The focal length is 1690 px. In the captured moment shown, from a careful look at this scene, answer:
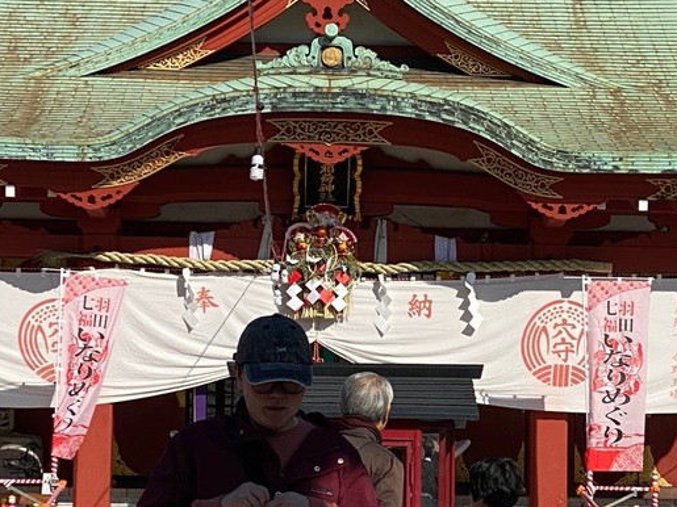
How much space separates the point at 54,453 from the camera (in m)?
16.4

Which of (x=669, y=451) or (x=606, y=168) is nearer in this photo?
(x=606, y=168)

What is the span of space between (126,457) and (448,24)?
6.33 meters

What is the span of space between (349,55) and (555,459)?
466 centimetres

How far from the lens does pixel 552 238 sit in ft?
58.1

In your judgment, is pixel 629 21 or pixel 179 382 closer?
pixel 179 382

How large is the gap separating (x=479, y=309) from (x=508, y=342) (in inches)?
17.5

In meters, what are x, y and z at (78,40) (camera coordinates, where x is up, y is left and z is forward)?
(2.52, 3.07, 19.96)

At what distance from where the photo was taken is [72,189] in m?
17.0

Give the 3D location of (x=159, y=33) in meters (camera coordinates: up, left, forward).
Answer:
(2.40, 1.94, 18.40)

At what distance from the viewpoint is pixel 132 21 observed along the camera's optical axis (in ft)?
67.3

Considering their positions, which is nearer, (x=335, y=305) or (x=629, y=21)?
(x=335, y=305)

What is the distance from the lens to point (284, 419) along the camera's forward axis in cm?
465

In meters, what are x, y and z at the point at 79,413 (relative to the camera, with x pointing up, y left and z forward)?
(-1.58, 2.56, 16.75)

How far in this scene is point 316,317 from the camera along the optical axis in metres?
17.3

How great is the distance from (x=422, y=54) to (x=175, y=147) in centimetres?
364

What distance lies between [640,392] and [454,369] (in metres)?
6.39

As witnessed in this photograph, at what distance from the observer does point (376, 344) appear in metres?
17.3

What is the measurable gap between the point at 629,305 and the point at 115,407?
6.47m

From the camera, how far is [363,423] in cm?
733

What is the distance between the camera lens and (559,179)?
55.0 feet
